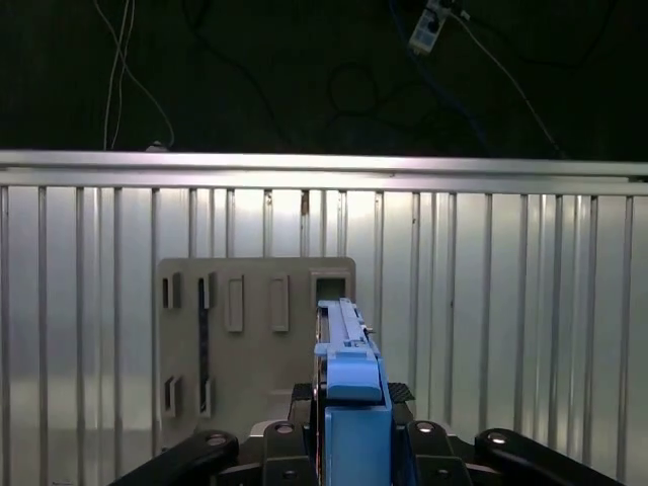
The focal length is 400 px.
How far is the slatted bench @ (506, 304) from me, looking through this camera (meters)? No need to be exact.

Roughly 0.44 meters from the viewpoint.

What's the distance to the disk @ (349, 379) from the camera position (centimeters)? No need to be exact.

About 13 centimeters.

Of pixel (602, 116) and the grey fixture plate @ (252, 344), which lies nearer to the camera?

The grey fixture plate @ (252, 344) is nearer.

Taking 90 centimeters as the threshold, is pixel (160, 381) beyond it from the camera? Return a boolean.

false

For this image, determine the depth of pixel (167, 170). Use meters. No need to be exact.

It's about 0.43 meters away.

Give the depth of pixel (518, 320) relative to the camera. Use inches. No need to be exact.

I'd estimate 17 inches.

